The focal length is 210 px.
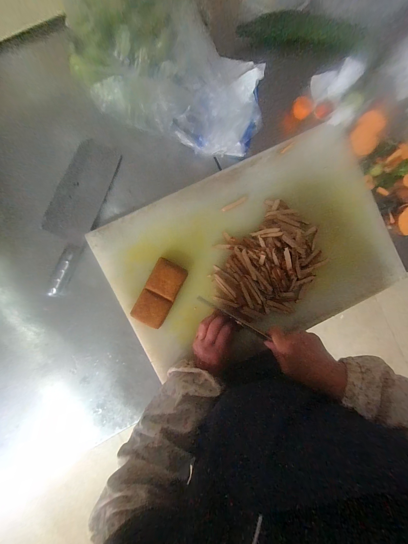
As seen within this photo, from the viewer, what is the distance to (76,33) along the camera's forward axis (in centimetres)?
37.3

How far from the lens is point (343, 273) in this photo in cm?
44.0

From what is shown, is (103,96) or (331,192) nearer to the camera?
(103,96)

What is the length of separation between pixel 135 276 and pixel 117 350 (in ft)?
0.548

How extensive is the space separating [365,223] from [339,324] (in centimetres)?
109.8

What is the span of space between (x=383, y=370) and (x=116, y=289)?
0.438m

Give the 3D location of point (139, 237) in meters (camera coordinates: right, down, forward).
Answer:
(-0.129, -0.069, 0.412)

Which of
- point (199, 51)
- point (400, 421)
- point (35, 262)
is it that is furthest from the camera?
point (35, 262)

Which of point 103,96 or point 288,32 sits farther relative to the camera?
point 288,32

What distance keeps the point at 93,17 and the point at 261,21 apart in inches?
12.94

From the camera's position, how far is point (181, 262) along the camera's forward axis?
0.422 metres

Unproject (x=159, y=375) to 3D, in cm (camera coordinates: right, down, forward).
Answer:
(-9.0, 21.1, 41.9)

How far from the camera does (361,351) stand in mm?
1284

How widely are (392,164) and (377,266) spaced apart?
219 millimetres

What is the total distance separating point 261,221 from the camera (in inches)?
16.41

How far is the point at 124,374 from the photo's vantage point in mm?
438

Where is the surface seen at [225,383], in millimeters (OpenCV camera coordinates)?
(36, 186, 343)

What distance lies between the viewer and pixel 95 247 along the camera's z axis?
40.4 cm

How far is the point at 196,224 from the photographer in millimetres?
420

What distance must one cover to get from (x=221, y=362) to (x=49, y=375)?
1.224 feet

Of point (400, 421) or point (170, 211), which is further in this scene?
point (170, 211)

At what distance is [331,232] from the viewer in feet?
1.418

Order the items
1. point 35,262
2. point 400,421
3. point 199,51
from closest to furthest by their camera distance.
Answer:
point 400,421 < point 199,51 < point 35,262
